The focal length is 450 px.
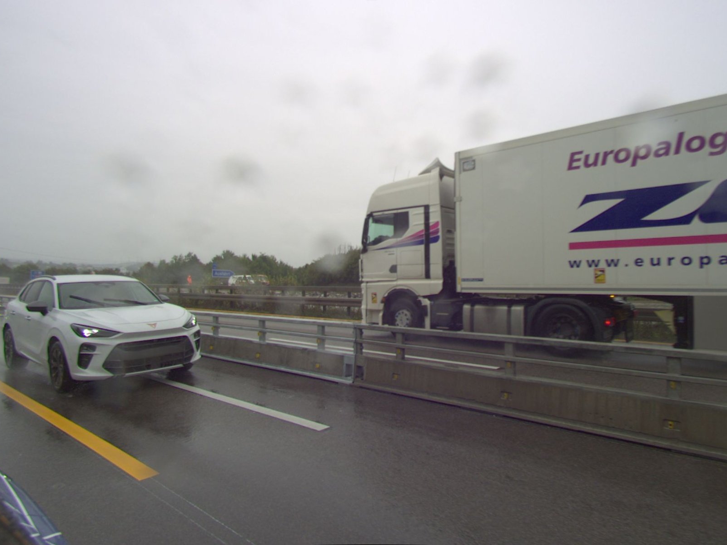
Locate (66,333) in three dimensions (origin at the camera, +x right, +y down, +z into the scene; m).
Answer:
(-4.24, 0.84, 6.60)

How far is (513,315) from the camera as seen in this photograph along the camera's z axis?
8.64 m

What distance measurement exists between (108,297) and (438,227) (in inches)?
253

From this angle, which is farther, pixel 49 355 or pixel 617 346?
pixel 49 355

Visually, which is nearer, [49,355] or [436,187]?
[49,355]

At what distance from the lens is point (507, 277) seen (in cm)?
871

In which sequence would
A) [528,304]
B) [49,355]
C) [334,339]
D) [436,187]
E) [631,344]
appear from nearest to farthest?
1. [631,344]
2. [49,355]
3. [528,304]
4. [436,187]
5. [334,339]

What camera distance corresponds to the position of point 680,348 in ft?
12.3

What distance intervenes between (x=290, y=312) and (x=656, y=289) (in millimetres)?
13963

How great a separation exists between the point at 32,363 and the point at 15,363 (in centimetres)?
134

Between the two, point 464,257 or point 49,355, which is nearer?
point 49,355

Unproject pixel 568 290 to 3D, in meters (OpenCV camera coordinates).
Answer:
(3.60, 0.31, 7.84)

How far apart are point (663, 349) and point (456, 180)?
626 centimetres

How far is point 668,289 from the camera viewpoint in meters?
6.86

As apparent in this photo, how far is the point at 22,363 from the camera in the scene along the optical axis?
759cm

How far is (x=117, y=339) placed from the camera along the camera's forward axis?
6898 millimetres

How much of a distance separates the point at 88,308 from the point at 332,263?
57.9m

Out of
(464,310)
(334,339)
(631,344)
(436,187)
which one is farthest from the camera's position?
(334,339)

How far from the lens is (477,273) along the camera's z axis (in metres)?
9.11

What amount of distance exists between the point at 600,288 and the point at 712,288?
1.49 m

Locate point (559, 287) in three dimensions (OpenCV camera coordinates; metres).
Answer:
(3.48, 0.26, 7.96)

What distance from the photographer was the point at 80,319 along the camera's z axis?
678cm

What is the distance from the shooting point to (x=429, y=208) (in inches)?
390
